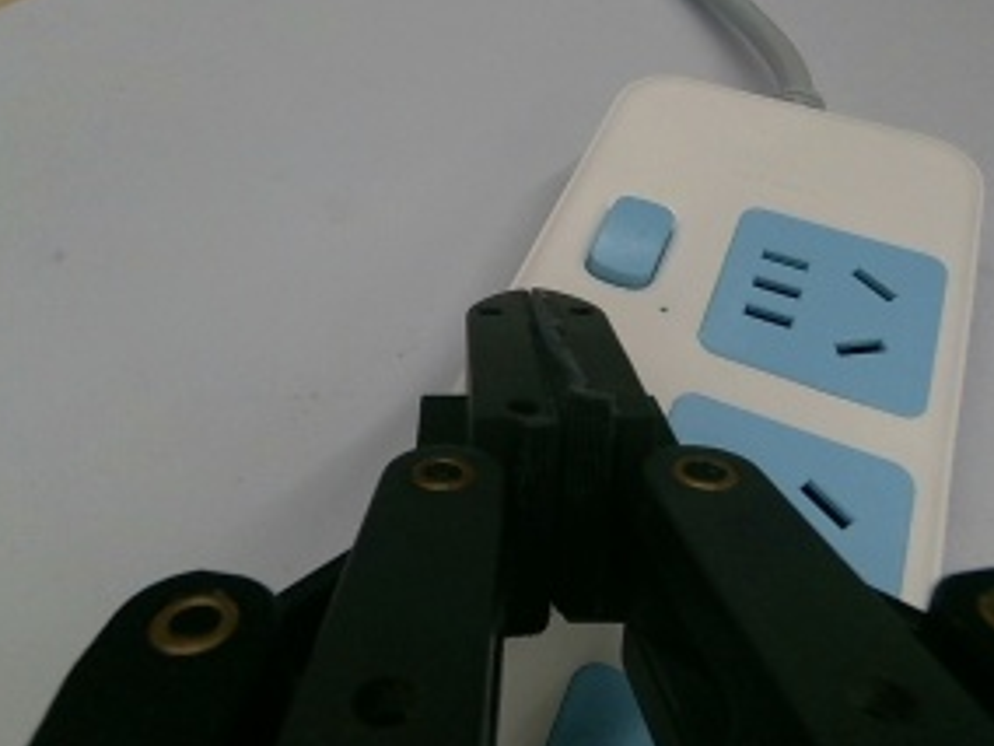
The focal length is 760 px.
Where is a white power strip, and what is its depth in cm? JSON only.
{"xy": [785, 159], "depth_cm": 14.3}
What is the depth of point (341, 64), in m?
0.209
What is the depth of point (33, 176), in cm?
18.9
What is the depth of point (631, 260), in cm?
12.9
